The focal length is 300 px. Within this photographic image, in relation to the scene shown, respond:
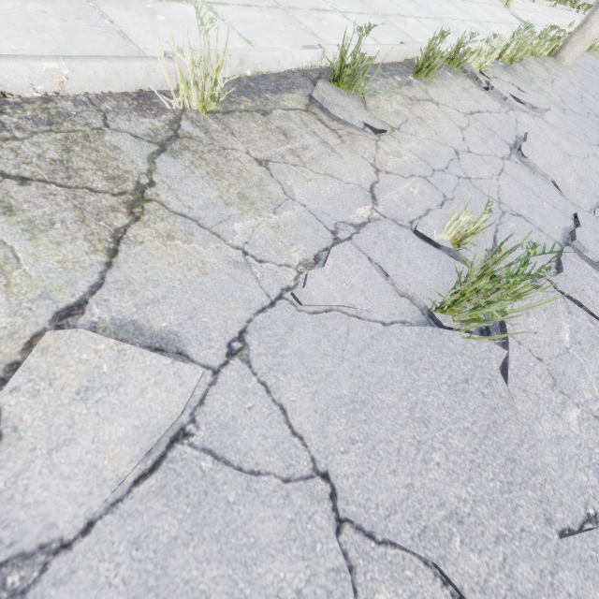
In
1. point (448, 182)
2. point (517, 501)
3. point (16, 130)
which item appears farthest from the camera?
point (448, 182)

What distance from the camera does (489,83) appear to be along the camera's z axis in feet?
13.0

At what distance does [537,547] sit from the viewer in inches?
42.3

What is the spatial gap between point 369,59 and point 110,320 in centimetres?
254

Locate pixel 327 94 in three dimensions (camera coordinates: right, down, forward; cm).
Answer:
(21, -157, 229)

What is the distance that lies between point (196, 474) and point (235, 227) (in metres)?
1.06

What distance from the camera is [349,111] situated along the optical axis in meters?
2.28

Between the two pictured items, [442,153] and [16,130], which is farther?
[442,153]

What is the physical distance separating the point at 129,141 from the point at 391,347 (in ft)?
5.53

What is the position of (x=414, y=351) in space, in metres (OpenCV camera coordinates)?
(0.54, 0.24, 1.40)

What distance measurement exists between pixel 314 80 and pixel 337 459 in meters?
2.89

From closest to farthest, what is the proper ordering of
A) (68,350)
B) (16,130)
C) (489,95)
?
(68,350), (16,130), (489,95)

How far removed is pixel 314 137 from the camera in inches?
84.1

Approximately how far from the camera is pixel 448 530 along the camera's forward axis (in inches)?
41.3

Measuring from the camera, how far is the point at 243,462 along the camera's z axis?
996mm

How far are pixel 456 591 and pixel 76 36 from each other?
3.35 meters

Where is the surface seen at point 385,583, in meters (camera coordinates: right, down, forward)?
(0.27, 0.90, 0.95)

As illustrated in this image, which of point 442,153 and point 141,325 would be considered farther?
point 442,153

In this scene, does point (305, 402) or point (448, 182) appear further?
point (448, 182)

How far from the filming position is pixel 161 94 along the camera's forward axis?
72.4 inches

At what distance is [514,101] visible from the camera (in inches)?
166

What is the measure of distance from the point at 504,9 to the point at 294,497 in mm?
13549

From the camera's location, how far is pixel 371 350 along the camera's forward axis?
1.36m
